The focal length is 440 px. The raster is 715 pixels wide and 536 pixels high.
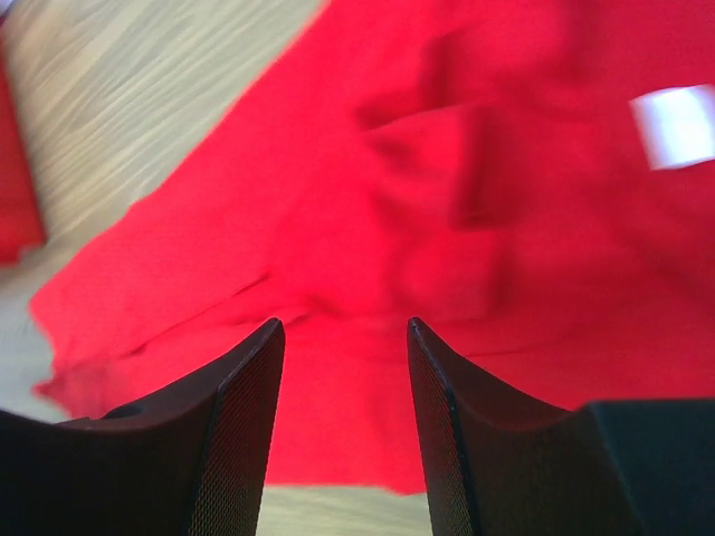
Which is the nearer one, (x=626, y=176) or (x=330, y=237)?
(x=626, y=176)

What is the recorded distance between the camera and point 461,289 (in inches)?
7.96

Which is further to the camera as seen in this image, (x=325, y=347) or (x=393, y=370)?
(x=325, y=347)

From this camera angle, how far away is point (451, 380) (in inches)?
3.58

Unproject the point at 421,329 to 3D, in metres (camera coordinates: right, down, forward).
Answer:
(0.018, 0.018, 0.132)

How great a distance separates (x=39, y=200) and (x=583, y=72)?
519 mm

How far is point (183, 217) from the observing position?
0.310m

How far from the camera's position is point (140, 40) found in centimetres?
32.2

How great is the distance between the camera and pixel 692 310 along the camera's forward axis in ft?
0.509

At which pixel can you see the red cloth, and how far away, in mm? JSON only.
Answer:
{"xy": [335, 223], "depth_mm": 238}

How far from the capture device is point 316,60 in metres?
0.232

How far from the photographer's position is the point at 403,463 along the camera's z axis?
0.238 meters

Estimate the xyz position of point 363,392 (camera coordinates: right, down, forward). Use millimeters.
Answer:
(2, 69, 247)

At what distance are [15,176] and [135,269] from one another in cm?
21.5

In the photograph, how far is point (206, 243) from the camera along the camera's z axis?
30.1 cm

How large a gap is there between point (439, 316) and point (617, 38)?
0.130 meters

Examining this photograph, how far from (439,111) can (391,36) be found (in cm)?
4.7

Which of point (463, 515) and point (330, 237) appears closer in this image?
point (463, 515)
